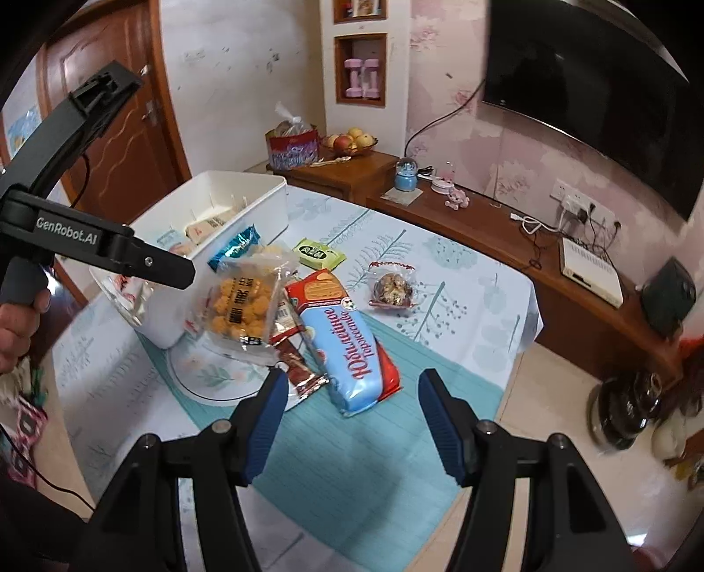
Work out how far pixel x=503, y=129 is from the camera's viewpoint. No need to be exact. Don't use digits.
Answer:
Eight hundred twenty-six millimetres
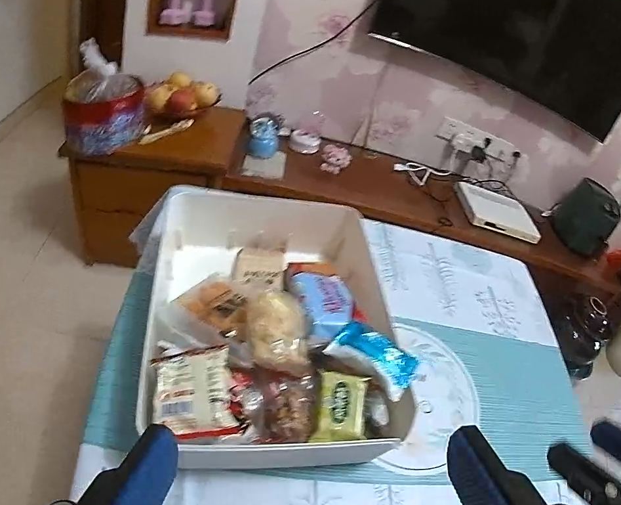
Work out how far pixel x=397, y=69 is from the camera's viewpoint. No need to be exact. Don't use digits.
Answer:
One thousand two hundred eighty millimetres
